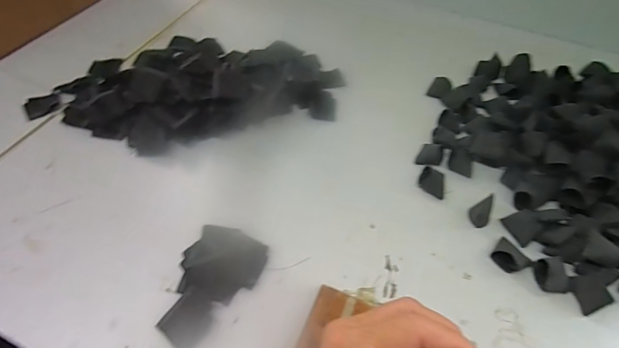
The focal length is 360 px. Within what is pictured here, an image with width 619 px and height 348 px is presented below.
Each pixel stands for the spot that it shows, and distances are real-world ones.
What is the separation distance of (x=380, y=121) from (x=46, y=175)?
0.502 m

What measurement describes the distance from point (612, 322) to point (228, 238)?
45.1 cm

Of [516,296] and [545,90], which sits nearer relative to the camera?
[516,296]

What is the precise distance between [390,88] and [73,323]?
566 millimetres

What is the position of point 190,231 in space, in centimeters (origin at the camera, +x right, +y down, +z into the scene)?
(-15.3, 7.4, 46.5)

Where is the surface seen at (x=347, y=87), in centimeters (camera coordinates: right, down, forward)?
(6.6, -15.2, 64.0)

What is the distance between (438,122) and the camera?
582 mm

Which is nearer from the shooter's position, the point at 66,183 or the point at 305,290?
the point at 305,290

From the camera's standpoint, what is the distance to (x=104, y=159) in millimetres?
525

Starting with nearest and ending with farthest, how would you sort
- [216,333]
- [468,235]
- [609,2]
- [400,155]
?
1. [216,333]
2. [468,235]
3. [400,155]
4. [609,2]

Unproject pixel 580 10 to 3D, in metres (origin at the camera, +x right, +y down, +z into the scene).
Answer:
(0.578, -0.347, 0.771)

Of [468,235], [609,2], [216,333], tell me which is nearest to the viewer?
[216,333]

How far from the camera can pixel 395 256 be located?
0.452 m

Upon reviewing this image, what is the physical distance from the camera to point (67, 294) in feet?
1.356

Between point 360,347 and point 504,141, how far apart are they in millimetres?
471

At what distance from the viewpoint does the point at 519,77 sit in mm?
650

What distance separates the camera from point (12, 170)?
0.512 meters

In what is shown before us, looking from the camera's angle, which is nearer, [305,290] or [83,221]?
[305,290]

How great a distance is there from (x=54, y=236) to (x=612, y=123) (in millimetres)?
749

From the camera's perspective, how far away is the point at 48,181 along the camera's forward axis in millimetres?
503

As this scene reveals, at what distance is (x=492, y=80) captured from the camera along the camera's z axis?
0.654 meters

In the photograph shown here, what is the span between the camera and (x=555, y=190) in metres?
0.497

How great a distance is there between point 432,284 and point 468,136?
244 mm
